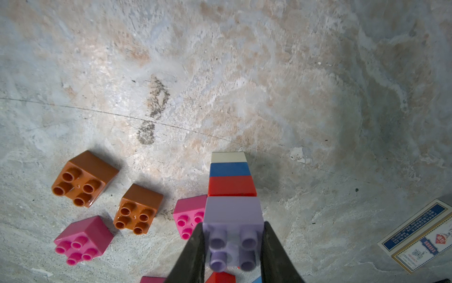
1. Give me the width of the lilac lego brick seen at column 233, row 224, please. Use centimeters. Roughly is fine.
~3 centimeters.
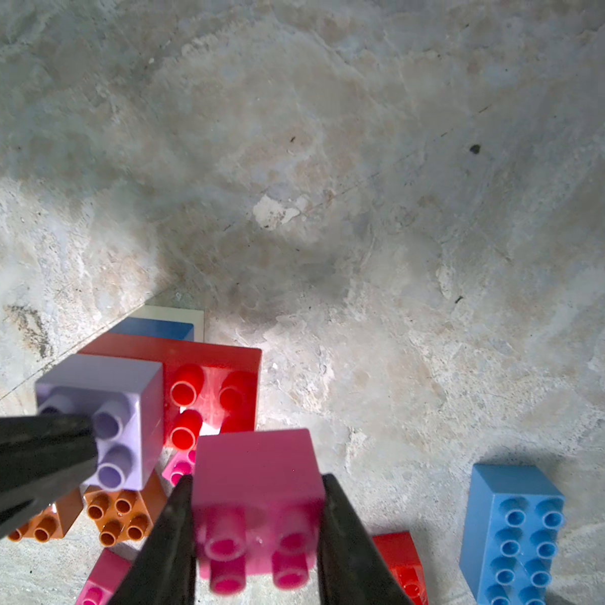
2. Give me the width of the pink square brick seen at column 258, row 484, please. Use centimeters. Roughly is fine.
~3 centimeters.
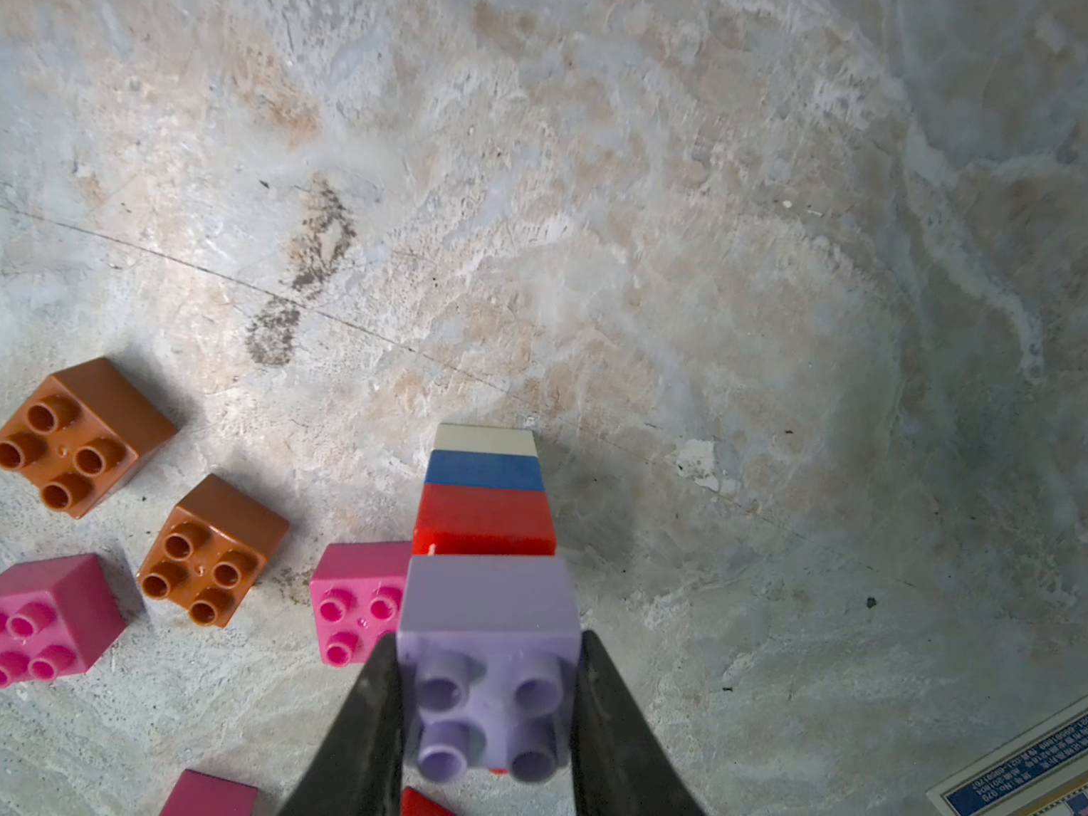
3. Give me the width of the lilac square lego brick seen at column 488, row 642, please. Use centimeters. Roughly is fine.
~3 centimeters.
